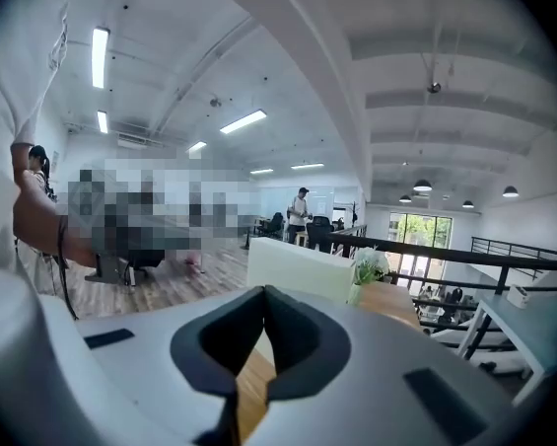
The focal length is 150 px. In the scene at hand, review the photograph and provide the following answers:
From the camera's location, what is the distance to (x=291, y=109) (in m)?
3.070

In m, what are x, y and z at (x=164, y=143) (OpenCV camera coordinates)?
(-3.914, -2.729, 3.856)

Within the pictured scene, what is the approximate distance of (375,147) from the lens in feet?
13.521

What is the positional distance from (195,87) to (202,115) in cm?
113.7

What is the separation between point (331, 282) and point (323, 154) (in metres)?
6.085

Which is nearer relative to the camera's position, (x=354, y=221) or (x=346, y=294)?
(x=346, y=294)

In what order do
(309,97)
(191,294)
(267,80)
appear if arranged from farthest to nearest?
1. (309,97)
2. (267,80)
3. (191,294)

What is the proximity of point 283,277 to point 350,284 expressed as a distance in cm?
13.6

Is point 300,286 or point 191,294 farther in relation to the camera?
point 191,294

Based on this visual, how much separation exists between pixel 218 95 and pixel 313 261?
3.970 metres

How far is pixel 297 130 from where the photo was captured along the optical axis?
402.0cm

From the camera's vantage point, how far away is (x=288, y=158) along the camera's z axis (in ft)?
19.971

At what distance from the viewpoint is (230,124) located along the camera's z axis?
8.319ft

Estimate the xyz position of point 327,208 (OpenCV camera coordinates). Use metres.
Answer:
(1.921, -0.543, 5.664)

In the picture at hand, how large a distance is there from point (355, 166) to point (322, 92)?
2.002m

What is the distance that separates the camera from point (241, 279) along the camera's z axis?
7.693 ft

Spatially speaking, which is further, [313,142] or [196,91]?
[313,142]

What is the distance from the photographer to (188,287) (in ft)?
5.822

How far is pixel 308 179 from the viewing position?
594.9cm

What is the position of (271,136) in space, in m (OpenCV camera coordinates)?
(-0.190, -2.837, 4.436)

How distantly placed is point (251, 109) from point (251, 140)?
5.485 feet

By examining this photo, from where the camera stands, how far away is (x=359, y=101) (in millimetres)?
2288

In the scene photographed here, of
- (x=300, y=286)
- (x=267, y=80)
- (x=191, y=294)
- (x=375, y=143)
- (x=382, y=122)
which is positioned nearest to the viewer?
(x=300, y=286)
